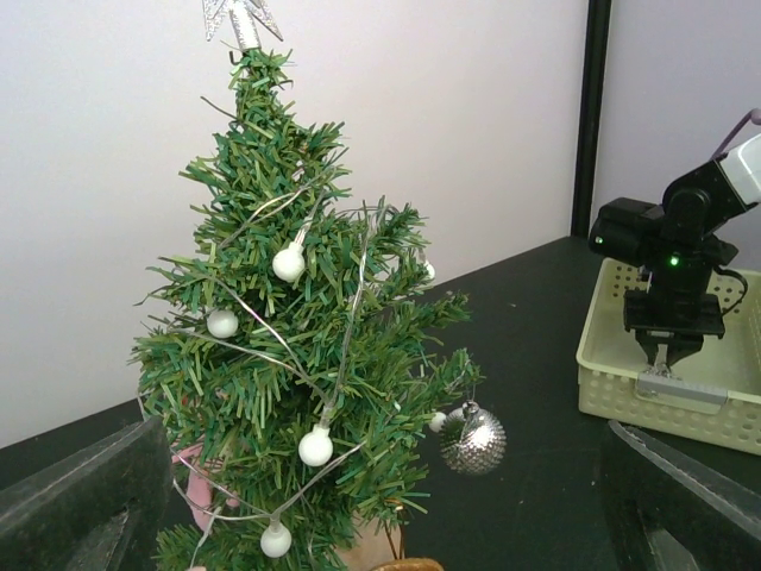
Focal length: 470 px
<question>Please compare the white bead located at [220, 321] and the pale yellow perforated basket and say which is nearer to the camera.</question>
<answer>The white bead.</answer>
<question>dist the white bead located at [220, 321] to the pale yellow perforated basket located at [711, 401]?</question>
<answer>48.3 cm.</answer>
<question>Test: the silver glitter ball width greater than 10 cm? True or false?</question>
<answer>False.</answer>
